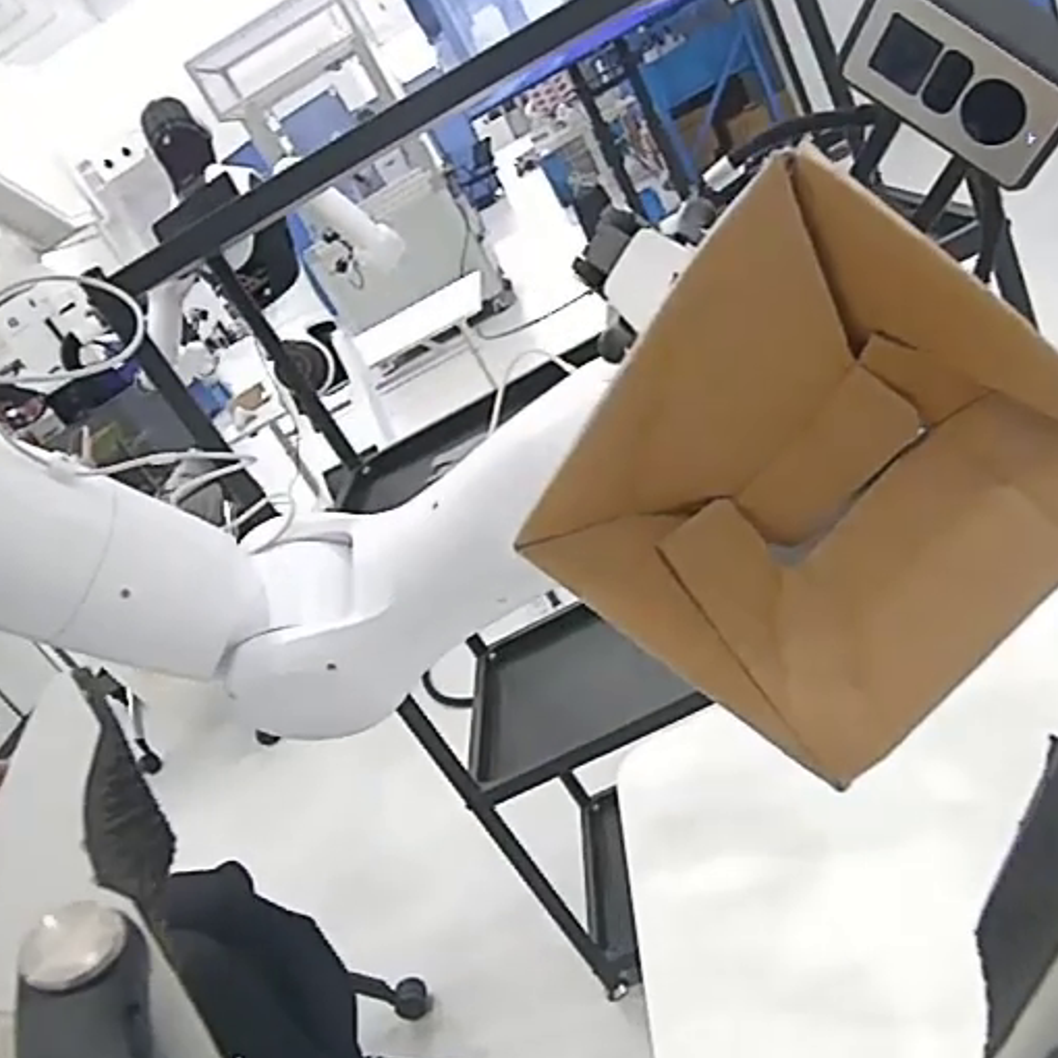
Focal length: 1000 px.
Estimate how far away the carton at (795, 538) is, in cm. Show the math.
Actual size ≈ 9.0 cm
Endpoints: (687, 677), (989, 292)
Size in pixels = √((989 - 687)² + (677 - 292)²) = 489 px
Distance from the camera = focal length · actual size / size in pixels = 1000 · 9.0 / 489 = 18.4 cm
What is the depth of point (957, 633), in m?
0.189
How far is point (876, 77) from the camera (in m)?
0.292
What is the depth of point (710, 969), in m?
0.569
